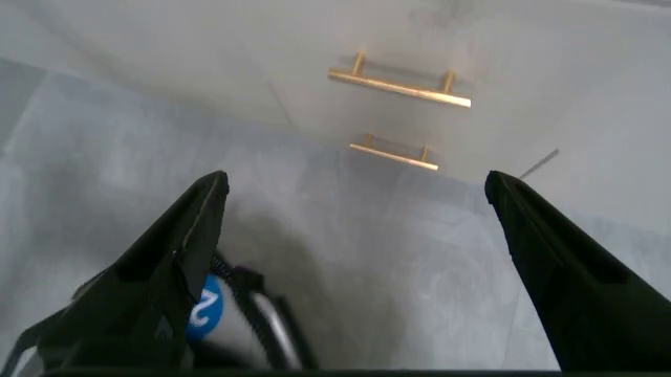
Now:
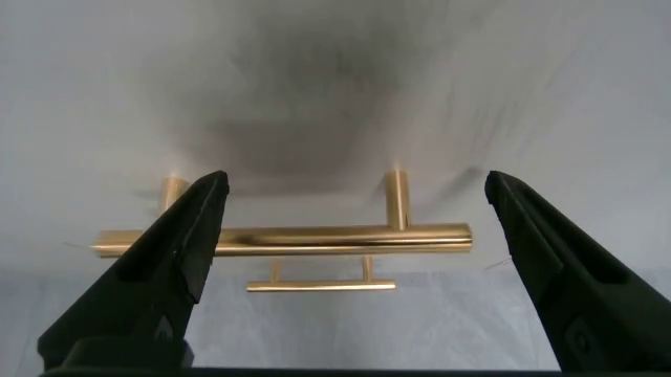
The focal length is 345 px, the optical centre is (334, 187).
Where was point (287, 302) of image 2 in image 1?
[362, 174]
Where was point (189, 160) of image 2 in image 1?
[367, 45]
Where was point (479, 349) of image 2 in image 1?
[484, 245]
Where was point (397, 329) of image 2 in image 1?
[431, 214]
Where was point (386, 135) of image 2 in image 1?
[456, 52]
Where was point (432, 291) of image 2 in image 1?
[465, 197]
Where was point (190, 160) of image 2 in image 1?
[367, 45]
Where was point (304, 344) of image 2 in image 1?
[365, 204]
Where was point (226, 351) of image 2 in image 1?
[315, 193]
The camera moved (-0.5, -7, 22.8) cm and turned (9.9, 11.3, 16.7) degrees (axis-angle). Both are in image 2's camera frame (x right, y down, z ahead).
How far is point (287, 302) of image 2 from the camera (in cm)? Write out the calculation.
Match in image 1: (362, 174)
Lens distortion: small
With the camera's turn undone = (362, 174) rotated by (-9.9, -11.3, -16.7) degrees = (298, 236)
Disparity in y = 236 - 302 = -66 px
Pixels from centre = 236 - 187 = 49 px
Depth = (focal length * move down - pixels from centre * move ahead) / disparity = (345 * (-7) - 49 * 22.8) / (-66) = (-2415 - 1117.2) / (-66) = -3532.2 / (-66) = 53.5 cm
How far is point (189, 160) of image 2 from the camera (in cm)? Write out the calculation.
Match in image 1: (367, 45)
Lens distortion: small
With the camera's turn undone = (367, 45) rotated by (-9.9, -11.3, -16.7) degrees = (267, 115)
Disparity in x = 267 - 189 = 78 px
Pixels from centre = 267 - 334 = -67 px
Depth = (focal length * move right - pixels from centre * move ahead) / disparity = (345 * (-0.5) - (-67) * 22.8) / 78 = (-172.5 - (-1527.6)) / 78 = 1355.1 / 78 = 17.4 cm
